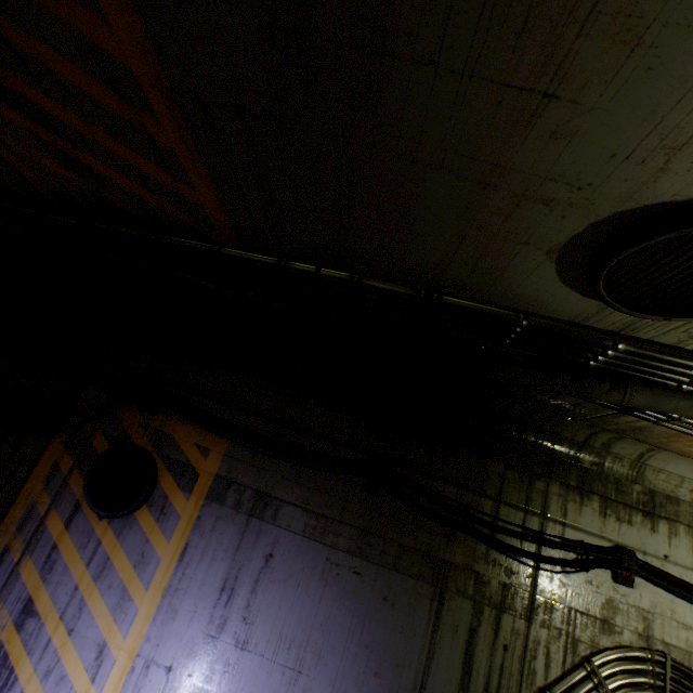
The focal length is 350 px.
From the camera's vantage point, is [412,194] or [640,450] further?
[640,450]

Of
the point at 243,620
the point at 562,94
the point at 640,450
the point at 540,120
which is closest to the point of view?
the point at 562,94

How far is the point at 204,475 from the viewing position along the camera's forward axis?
422 cm

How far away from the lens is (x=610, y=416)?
146 inches

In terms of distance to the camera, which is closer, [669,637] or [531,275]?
[531,275]

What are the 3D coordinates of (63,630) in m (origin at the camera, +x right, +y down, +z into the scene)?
(-3.01, 3.03, 3.69)

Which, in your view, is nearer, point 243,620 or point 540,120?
point 540,120

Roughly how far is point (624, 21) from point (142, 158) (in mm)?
2546

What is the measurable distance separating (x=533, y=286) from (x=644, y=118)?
3.55ft

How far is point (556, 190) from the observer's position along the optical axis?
1.55 m

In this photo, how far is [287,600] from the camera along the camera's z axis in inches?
151

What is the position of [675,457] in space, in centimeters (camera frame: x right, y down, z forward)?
(392, 132, 413)

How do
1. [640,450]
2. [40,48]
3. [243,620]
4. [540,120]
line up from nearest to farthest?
[540,120]
[40,48]
[243,620]
[640,450]

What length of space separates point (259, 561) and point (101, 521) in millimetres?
1911

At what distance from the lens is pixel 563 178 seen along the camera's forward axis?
148 cm

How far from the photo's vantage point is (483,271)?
87.2 inches

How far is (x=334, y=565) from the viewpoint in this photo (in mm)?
3951

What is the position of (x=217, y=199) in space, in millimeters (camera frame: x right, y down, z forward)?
(-917, -1040, 2455)

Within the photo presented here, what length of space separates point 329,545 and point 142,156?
412 cm

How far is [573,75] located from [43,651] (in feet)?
20.3

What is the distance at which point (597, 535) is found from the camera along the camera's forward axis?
412 cm

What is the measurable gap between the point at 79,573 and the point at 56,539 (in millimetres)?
475

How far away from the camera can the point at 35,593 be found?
12.4ft
